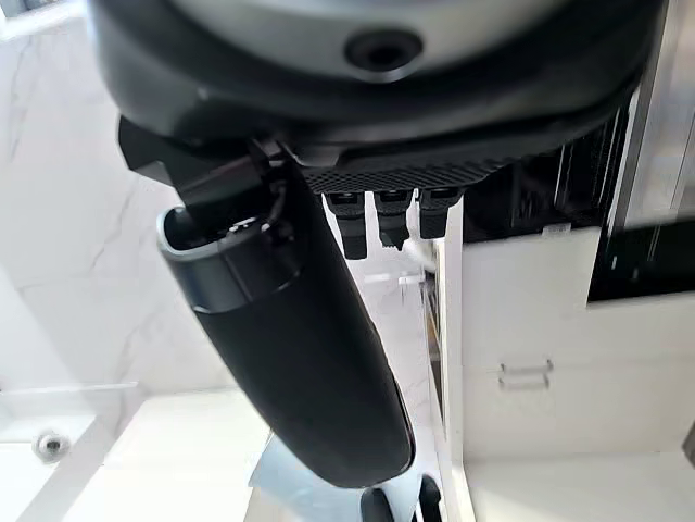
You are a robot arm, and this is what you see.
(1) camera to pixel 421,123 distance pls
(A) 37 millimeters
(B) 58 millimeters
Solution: B
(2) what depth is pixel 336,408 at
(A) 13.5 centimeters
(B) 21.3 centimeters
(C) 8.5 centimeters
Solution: C
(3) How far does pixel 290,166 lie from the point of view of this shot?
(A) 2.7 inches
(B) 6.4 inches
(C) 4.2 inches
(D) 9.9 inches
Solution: A
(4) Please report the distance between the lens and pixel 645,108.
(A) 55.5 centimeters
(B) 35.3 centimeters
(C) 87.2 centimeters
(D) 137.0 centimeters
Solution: B
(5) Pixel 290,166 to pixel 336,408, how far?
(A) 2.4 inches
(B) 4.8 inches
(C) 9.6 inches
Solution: A
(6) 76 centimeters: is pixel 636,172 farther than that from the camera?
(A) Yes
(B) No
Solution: B
